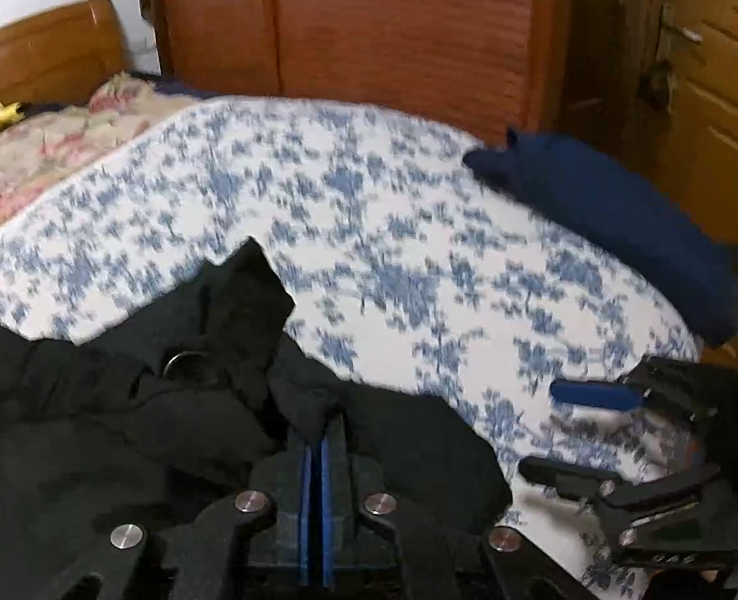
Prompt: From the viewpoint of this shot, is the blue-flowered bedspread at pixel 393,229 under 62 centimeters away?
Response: yes

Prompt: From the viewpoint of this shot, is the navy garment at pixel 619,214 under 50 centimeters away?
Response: yes

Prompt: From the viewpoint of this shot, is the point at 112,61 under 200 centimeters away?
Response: yes

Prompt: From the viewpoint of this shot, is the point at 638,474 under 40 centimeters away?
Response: yes

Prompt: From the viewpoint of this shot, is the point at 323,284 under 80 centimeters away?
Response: yes

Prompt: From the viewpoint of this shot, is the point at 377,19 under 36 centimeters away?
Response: no

